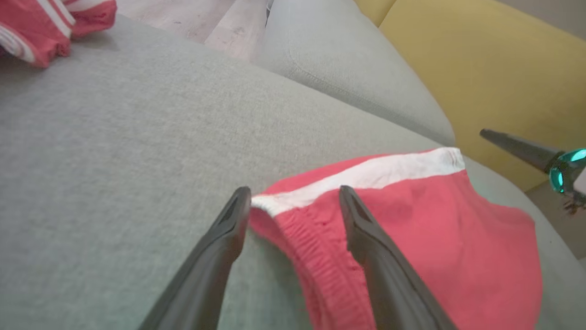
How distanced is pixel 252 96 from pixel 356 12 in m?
1.222

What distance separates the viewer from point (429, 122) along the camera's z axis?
0.578 meters

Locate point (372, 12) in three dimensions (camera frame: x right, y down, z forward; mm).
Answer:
(521, -1008, 1493)

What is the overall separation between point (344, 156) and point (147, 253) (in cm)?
18.1

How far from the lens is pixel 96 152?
132 mm

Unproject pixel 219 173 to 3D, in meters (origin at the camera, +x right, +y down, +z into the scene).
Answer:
(-0.052, 0.006, 0.157)

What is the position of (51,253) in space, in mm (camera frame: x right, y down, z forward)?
(-110, 40, 95)

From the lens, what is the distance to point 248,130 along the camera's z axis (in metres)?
0.198

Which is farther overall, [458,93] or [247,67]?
[458,93]

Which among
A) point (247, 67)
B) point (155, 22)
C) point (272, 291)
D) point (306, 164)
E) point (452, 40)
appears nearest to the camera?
point (272, 291)

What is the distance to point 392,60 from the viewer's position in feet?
2.402

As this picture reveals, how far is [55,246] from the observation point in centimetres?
9.7

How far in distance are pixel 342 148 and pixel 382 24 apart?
4.691ft

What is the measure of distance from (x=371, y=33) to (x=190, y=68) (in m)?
0.899

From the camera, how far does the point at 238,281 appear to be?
0.390 feet

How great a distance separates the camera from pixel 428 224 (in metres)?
0.205

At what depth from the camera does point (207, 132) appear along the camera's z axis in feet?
0.582

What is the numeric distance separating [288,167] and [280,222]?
68mm

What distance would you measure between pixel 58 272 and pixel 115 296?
0.027 metres

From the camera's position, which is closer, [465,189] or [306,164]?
[306,164]

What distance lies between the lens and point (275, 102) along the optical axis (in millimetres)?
252

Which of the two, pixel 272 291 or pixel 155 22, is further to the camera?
pixel 155 22

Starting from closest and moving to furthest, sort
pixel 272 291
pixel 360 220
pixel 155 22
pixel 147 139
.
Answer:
pixel 360 220 < pixel 272 291 < pixel 147 139 < pixel 155 22
